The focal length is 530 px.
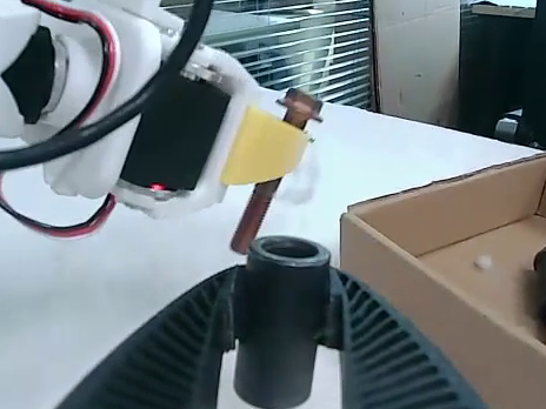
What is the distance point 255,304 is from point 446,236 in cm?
19.5

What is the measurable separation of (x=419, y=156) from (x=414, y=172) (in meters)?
0.032

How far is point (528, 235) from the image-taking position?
0.995 feet

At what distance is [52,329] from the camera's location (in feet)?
0.855

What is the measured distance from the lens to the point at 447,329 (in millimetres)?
201

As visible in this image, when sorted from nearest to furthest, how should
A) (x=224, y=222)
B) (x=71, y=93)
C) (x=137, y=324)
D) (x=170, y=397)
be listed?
(x=170, y=397), (x=71, y=93), (x=137, y=324), (x=224, y=222)

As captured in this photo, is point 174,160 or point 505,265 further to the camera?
point 505,265

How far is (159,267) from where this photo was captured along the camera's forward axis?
0.305 metres

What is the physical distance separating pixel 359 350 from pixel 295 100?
0.146 m

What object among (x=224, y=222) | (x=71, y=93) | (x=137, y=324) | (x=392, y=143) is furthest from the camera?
(x=392, y=143)

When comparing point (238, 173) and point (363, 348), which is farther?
point (238, 173)

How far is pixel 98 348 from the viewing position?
0.248 m

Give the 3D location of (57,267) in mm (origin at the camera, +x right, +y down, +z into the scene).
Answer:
(-121, 35, 309)

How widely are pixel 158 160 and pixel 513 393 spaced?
143 mm

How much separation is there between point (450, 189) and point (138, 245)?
18.5 cm

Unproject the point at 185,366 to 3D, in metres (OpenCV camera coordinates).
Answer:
(-0.015, 0.029, 0.096)

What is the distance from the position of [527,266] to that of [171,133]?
0.691 ft

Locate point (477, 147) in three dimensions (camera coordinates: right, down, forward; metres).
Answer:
(0.177, -0.049, 0.449)

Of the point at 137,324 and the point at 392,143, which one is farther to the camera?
the point at 392,143

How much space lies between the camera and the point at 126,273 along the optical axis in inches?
11.86

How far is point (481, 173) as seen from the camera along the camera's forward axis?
0.282 m

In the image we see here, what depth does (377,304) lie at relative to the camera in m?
0.115

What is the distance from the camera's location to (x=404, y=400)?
8.5 centimetres
